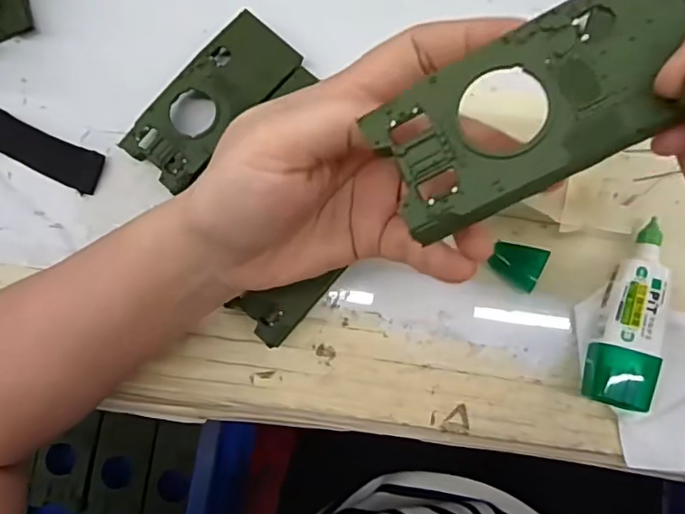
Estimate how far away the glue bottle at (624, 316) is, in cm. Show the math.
Endpoints: (656, 218), (610, 406)
Physical span ≈ 10.0 cm
Apparent span = √((656 − 610)² + (406 − 218)²) = 194 px
Focal length ≈ 560 px
Depth = focal length × physical span ÷ apparent span = 560 × 10.0 ÷ 194 = 28.9 cm
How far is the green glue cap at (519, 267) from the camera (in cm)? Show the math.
Endpoints: (493, 252), (541, 274)
Physical span ≈ 2.9 cm
Apparent span = √((541 − 493)² + (274 − 252)²) = 53 px
Depth = focal length × physical span ÷ apparent span = 560 × 2.9 ÷ 53 = 30.6 cm
